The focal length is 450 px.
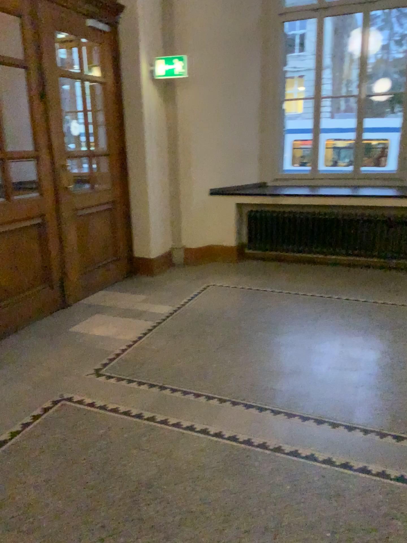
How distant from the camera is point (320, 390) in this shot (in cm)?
274

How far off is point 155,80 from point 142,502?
4.32 metres

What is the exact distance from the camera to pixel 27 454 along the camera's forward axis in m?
2.22

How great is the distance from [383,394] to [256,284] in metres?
2.21

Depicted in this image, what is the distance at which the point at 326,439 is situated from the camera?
229 cm

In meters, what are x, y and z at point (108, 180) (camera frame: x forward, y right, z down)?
(4.79, -1.01, -0.91)

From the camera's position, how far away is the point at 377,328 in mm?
3639

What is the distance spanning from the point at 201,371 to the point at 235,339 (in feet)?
1.82

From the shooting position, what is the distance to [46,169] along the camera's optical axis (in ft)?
12.8

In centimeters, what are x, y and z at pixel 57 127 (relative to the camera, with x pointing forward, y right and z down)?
(397, -129, -122)

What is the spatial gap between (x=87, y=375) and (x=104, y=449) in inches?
31.4

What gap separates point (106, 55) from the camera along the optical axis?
4.52m

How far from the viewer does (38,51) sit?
3.68 m

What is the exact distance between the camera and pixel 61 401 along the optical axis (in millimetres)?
2664

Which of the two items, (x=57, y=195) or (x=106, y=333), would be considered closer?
(x=106, y=333)

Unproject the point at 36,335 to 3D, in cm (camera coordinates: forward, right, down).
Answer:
(362, -134, 56)

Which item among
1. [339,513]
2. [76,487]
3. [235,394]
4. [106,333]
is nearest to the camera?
[339,513]

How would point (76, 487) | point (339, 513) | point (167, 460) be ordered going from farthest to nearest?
1. point (167, 460)
2. point (76, 487)
3. point (339, 513)

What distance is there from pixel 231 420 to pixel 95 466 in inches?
29.7

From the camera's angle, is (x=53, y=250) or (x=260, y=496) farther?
(x=53, y=250)

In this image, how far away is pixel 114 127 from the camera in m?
4.79

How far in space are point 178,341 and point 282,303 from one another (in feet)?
4.03

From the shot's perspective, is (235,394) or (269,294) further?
(269,294)
